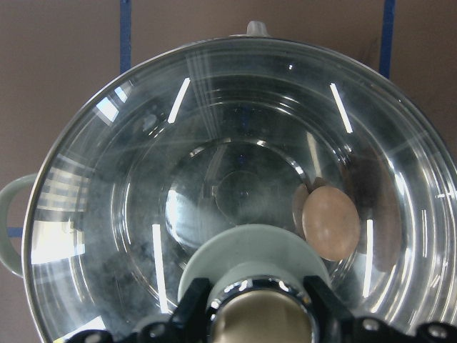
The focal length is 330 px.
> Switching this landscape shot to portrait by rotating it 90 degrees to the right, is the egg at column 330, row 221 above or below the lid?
below
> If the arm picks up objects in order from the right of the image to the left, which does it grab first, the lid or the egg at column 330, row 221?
the egg
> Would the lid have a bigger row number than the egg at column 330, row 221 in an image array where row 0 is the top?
no
